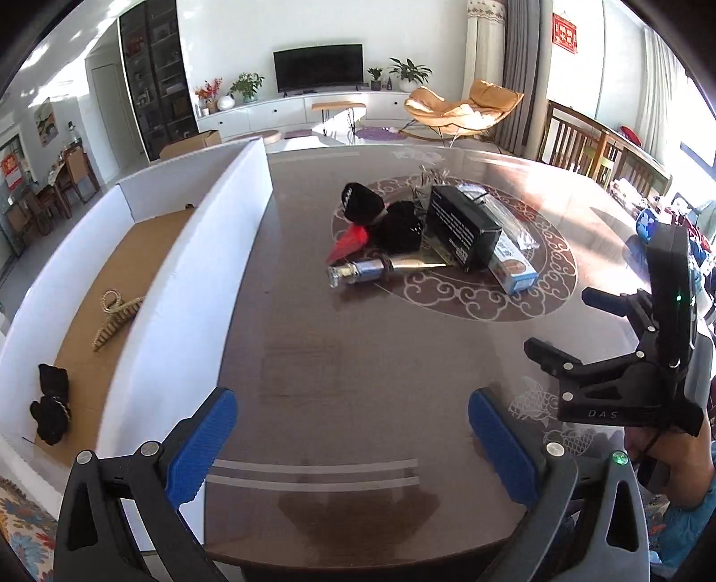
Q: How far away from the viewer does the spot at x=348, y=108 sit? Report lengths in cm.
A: approx. 223.5 cm
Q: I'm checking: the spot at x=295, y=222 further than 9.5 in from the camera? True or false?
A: true
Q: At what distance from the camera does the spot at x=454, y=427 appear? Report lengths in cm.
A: approx. 18.8 cm
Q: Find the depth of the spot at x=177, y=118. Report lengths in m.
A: approx. 2.137 m
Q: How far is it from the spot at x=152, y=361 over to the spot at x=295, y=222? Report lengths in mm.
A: approx. 280 mm
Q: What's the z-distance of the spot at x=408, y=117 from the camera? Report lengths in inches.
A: approx. 92.7 in
